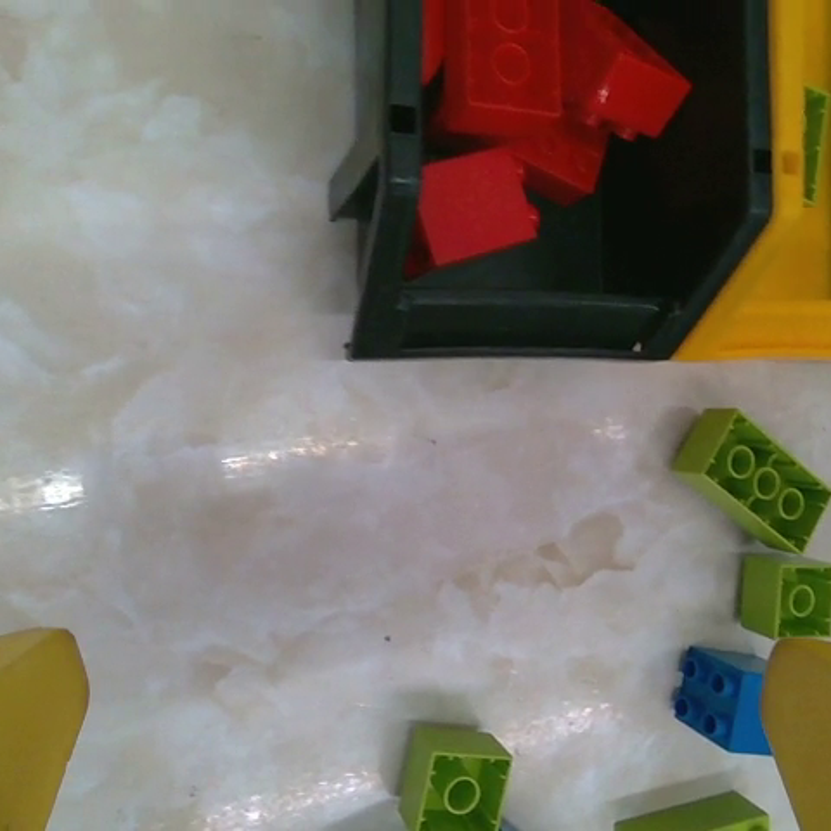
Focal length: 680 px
Which sideways error, left or right from the camera's view, does the blue cube at <715, 705> have when the gripper is the reference?
A) left B) right
Answer: B)
Splitting the photo down the middle, which half would be safe to throw away if the part of the black container at <624, 269> is needed, right or left?
A) left B) right
Answer: A)
